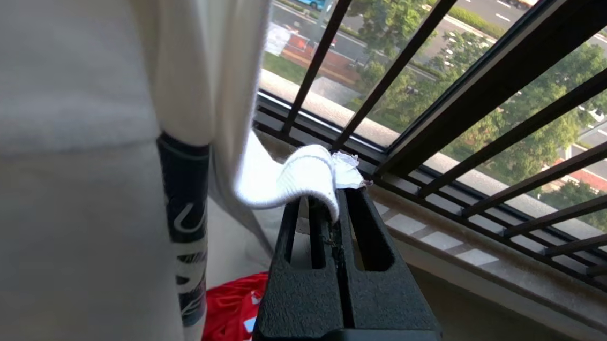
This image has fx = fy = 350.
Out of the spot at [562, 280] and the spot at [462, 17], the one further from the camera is the spot at [562, 280].
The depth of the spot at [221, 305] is 61.2 centimeters.
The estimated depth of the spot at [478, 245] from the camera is 80.1 centimeters.
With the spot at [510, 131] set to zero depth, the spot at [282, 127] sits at 10.4 centimeters.
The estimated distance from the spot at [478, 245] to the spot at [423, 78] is 45.2 centimeters.
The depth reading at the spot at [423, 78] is 56.8 centimeters.
